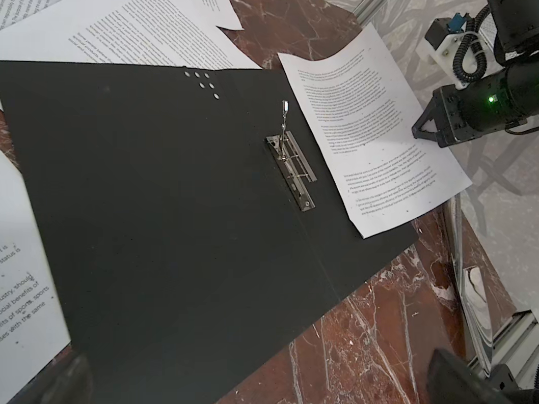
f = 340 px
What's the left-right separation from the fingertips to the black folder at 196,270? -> Probably 52 millimeters to the left.
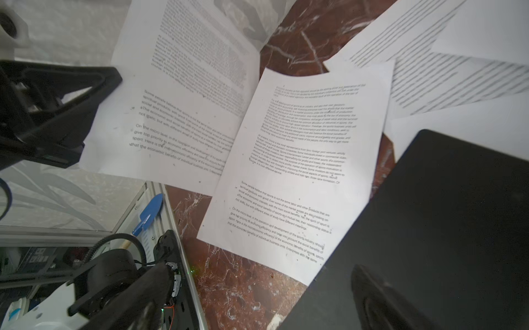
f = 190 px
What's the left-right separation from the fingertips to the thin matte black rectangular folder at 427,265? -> Probably 165 millimeters to the right.
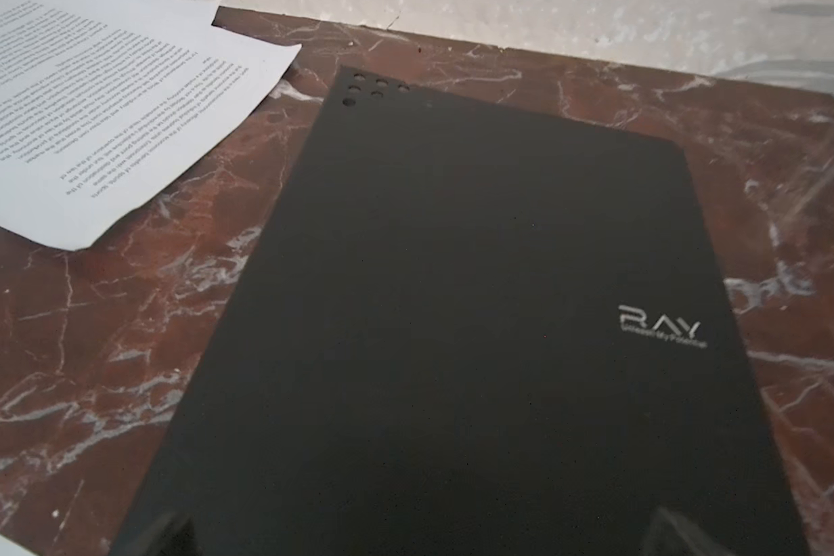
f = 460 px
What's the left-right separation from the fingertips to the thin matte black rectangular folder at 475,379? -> Probably 27 millimeters to the right.
